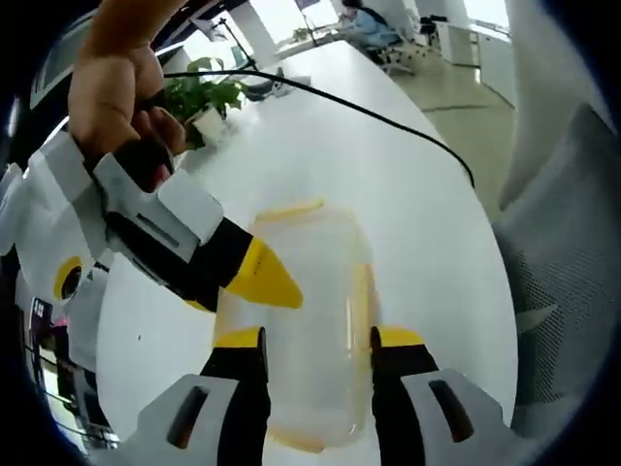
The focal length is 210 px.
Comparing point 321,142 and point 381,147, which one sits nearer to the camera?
point 381,147

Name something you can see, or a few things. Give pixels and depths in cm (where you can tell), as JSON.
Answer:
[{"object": "white table", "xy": [408, 214], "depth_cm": 20.7}, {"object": "black cable", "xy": [389, 121]}, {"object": "potted plant", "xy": [204, 98], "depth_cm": 41.2}, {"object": "grey mesh chair", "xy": [563, 252]}, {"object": "clear plastic container", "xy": [310, 291]}]

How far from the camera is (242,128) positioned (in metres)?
0.53

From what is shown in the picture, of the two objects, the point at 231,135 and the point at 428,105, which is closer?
the point at 231,135

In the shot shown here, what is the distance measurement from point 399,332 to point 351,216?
0.16 metres

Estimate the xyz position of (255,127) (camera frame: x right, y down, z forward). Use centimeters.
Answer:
(-16.0, -28.3, 48.3)

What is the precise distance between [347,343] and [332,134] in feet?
1.05

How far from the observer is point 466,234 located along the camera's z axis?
168mm

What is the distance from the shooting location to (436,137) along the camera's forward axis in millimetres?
243

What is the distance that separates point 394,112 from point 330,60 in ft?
2.13

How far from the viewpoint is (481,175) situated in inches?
39.06

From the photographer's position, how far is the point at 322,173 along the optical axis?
287 millimetres

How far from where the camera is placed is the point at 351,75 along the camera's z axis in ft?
1.55

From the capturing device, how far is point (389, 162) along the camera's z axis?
0.825 ft

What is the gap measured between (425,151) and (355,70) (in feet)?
1.57

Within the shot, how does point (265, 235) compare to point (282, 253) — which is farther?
point (265, 235)

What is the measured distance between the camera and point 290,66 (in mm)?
856

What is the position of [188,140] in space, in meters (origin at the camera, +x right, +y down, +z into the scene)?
(-0.364, -0.268, 0.466)
